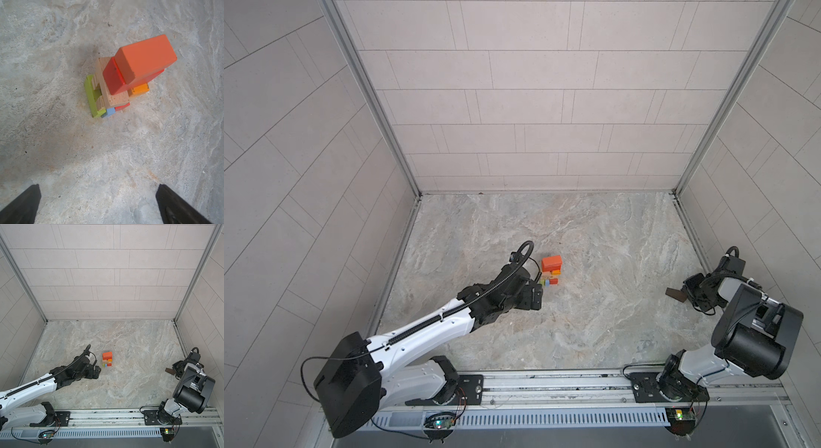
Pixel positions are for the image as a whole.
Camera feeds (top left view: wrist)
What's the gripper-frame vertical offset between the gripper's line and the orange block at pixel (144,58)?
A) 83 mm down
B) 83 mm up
B
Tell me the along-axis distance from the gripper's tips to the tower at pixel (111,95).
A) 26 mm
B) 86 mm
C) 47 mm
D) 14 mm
B
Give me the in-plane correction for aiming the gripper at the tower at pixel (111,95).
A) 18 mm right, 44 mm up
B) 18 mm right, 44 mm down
A
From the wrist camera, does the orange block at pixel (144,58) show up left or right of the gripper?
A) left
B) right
B
